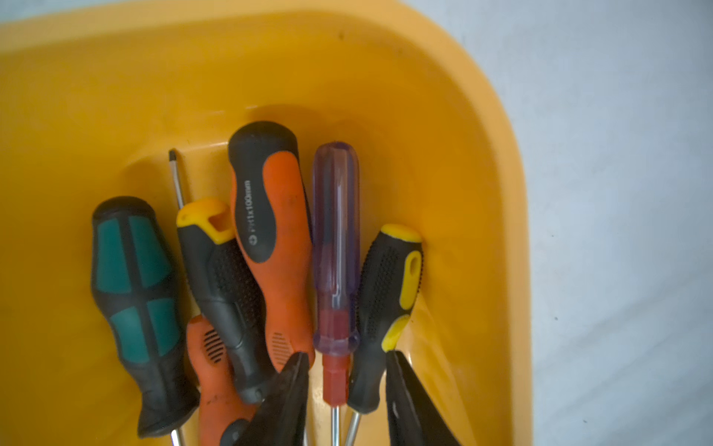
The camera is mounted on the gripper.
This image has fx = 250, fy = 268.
> Quick one: is the black-and-yellow-handled screwdriver at (385, 294) leftward of the tool tip?
No
> Would moving the gripper 3.2 centimetres in its pointing direction leave it still before the black-and-yellow-handled screwdriver at (385, 294)?
No
> In its own camera frame, must the tool tip rise or drop to point straight at the black-and-yellow-handled screwdriver at (385, 294)?
up
